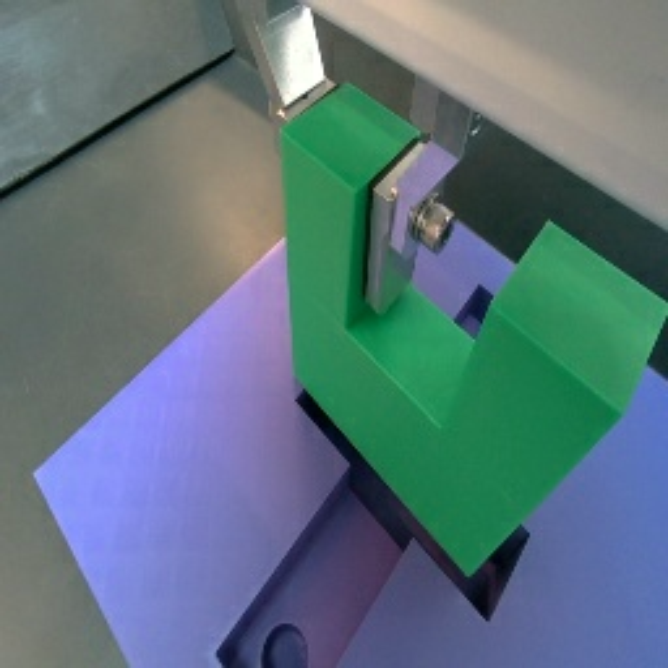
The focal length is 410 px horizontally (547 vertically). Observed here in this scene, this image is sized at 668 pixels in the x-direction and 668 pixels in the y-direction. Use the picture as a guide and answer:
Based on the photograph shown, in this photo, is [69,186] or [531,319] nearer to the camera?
[531,319]

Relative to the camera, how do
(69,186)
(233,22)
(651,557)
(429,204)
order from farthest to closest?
1. (233,22)
2. (69,186)
3. (651,557)
4. (429,204)

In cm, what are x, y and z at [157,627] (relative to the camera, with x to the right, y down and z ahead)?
(-6.2, 8.2, 14.9)

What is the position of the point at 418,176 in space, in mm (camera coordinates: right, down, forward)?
(25, -32, 110)

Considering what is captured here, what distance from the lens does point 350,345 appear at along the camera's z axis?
14.6cm

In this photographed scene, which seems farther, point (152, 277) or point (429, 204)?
point (152, 277)

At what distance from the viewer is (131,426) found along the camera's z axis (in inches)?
7.24

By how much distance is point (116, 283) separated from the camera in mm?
291

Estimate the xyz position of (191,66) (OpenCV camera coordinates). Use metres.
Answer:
(-0.135, -0.202, 0.406)

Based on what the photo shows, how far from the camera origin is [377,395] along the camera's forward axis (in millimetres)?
148

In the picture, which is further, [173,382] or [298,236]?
[173,382]

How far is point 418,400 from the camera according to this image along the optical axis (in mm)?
134

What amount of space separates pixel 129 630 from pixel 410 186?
152 mm

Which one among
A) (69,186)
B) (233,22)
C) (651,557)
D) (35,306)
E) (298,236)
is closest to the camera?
(298,236)

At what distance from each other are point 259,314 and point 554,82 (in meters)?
0.169

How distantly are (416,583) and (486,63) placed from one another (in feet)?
0.459

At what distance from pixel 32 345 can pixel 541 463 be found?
29.8cm

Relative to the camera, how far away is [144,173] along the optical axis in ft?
1.127

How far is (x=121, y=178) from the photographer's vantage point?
1.117 feet

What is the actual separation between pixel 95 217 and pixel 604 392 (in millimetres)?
346

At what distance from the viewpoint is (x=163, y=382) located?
0.195 m

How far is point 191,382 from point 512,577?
0.501 ft

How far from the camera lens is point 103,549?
161 millimetres
